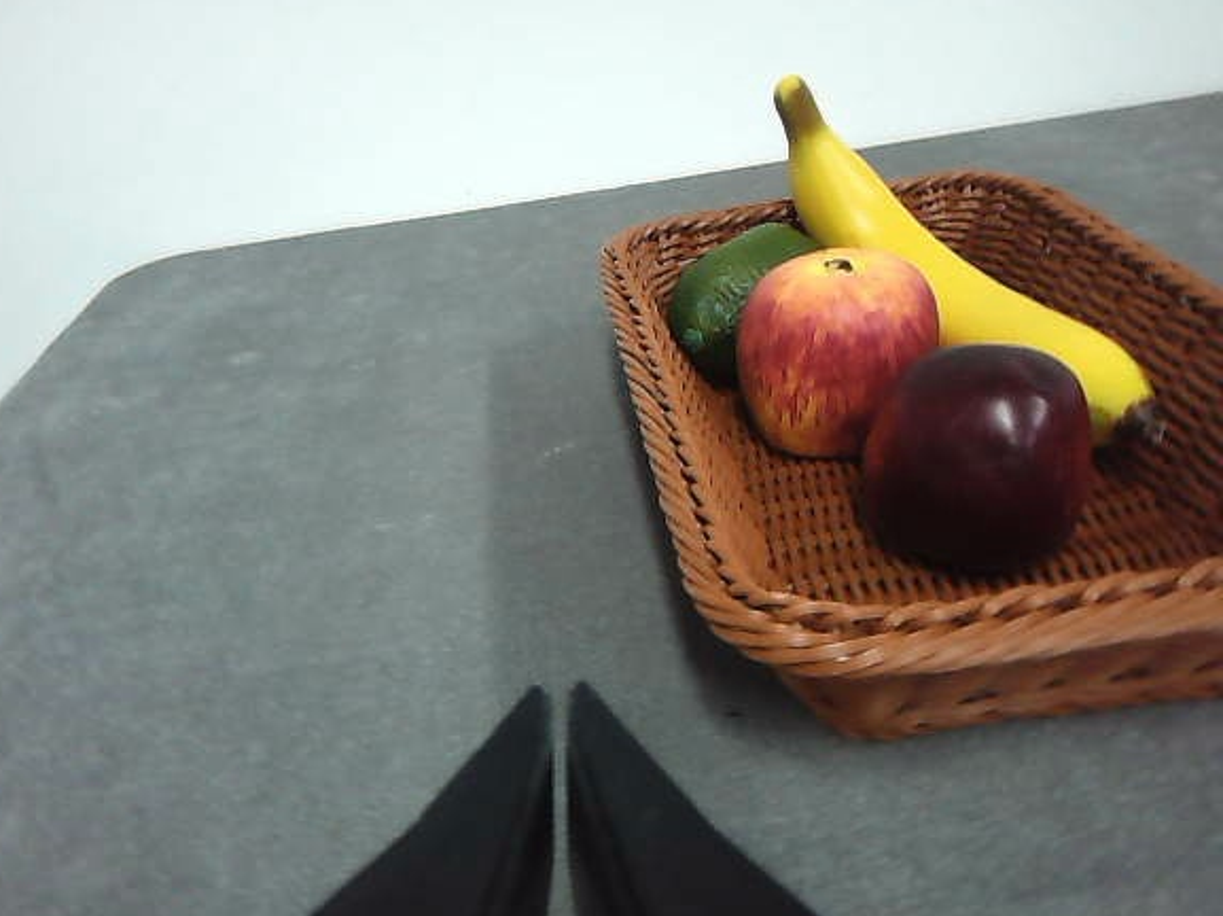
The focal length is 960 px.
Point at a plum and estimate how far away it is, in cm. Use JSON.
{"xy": [973, 452], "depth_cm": 27.1}
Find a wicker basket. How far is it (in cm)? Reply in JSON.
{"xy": [884, 652], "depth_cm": 20.4}
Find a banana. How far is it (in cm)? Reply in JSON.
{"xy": [948, 270], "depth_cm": 36.9}
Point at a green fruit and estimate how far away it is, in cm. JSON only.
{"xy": [725, 291], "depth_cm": 38.2}
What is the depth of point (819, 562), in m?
0.31
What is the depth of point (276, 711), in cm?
29.5
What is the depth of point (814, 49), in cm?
67.5
